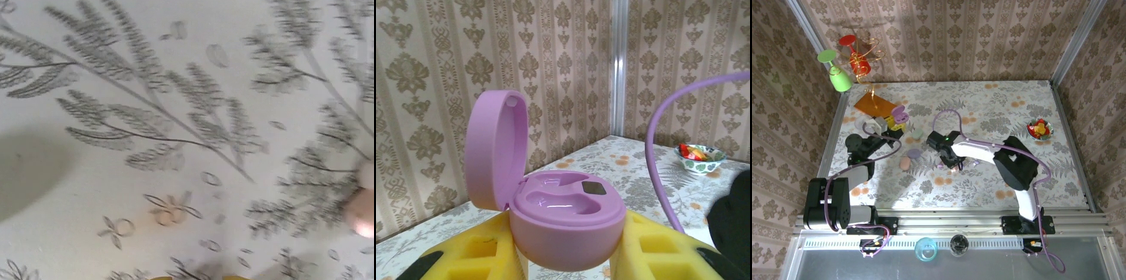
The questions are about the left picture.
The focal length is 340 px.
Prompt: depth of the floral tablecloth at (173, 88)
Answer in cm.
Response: I'd say 9.7 centimetres.

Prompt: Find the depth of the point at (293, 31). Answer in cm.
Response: The point at (293, 31) sits about 10.3 centimetres away.

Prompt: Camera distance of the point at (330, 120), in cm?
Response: The camera is 11.2 centimetres from the point at (330, 120).

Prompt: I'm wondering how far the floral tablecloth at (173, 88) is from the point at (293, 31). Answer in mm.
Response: About 41 millimetres apart.

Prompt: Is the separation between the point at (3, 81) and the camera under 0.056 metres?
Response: No

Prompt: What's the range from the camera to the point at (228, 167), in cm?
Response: Depth: 10.6 centimetres.

